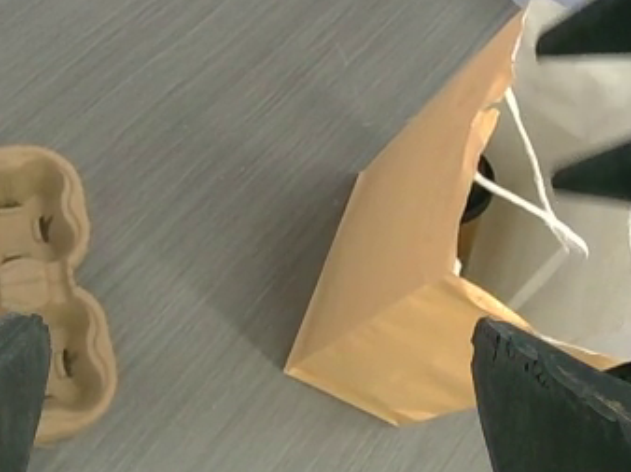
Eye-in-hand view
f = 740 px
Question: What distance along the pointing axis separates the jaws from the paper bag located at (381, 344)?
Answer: About 0.168 m.

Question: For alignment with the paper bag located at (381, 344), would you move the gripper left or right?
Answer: Right.

